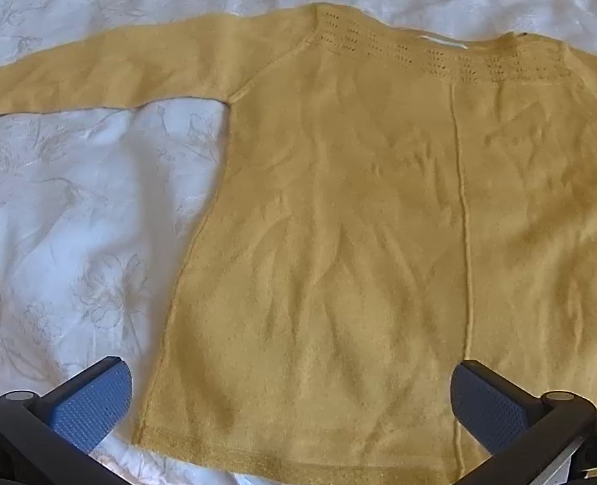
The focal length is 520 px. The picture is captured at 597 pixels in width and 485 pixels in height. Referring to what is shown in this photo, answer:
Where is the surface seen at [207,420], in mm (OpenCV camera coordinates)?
(-56, 109, 302)

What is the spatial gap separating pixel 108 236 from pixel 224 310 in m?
0.113

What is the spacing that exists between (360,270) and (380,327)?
43 millimetres

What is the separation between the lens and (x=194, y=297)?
328mm

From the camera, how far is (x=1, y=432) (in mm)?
76

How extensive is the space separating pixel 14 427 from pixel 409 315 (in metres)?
0.281

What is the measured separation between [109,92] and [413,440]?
39.7 cm

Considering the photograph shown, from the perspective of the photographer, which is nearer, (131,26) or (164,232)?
(164,232)

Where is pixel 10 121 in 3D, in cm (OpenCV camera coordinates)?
(-27.7, -11.8, 43.3)

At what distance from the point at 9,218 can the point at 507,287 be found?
373 mm

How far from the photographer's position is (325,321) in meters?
0.327

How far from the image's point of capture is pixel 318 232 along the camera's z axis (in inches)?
14.37

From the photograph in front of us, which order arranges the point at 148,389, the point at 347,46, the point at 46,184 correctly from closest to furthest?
the point at 148,389, the point at 46,184, the point at 347,46

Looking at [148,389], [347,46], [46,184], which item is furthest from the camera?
[347,46]

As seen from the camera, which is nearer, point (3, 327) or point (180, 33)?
point (3, 327)

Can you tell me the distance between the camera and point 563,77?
1.503ft

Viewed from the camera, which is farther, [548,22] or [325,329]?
[548,22]

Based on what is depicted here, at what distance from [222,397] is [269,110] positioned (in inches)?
9.85

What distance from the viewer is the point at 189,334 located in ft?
1.053

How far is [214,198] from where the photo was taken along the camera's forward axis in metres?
0.381

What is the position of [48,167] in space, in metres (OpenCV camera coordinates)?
(-0.210, -0.064, 0.398)

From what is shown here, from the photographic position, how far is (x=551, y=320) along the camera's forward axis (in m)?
0.320

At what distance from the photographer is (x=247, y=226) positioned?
0.362 meters
